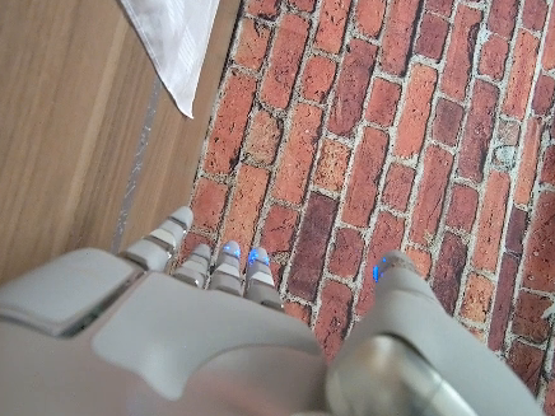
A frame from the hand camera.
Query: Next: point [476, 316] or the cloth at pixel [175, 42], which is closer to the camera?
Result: the cloth at pixel [175, 42]
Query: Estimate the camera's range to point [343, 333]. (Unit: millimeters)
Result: 532 millimeters
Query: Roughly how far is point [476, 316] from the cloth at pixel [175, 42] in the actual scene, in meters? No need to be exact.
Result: 0.67 meters
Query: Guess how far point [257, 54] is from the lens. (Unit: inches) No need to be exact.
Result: 22 inches
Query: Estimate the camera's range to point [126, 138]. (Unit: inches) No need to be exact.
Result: 9 inches
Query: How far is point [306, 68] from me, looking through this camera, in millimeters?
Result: 570 millimeters
